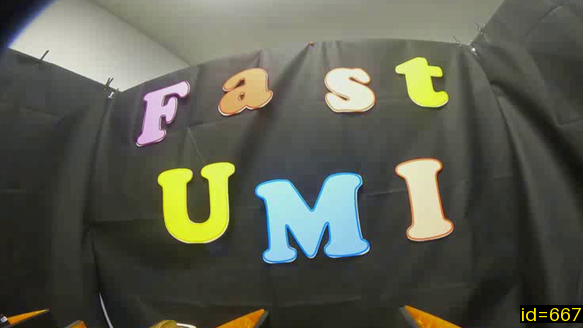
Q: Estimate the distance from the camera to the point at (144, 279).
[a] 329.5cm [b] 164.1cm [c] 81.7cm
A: [c] 81.7cm
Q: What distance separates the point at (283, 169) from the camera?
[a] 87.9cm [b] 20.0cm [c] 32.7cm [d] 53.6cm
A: [a] 87.9cm
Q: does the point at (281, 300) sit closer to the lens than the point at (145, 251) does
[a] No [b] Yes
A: [b] Yes
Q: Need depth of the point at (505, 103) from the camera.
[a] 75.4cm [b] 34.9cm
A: [a] 75.4cm
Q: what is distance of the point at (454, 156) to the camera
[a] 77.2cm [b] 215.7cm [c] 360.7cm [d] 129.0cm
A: [a] 77.2cm
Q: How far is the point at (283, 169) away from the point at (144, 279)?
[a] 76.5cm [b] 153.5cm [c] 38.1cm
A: [a] 76.5cm
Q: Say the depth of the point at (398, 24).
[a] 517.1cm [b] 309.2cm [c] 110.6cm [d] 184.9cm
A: [d] 184.9cm
